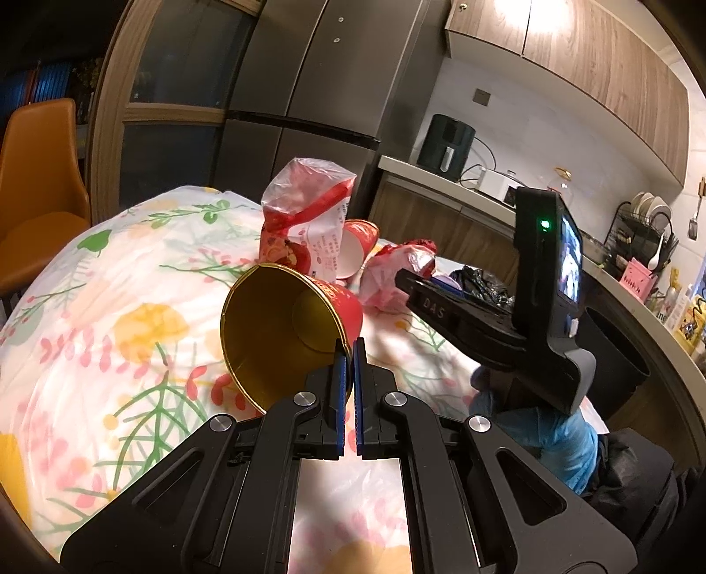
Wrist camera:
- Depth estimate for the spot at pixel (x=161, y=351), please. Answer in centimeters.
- It's 14.7 cm away.
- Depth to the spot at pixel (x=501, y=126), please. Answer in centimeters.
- Approximately 110.0 cm.
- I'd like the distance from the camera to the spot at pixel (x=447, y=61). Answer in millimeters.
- About 1050 mm.
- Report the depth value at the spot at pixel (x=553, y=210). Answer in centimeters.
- The spot at pixel (x=553, y=210) sits about 10.4 cm away.
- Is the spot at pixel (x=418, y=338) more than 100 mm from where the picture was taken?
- yep
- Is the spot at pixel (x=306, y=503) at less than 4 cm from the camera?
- nope
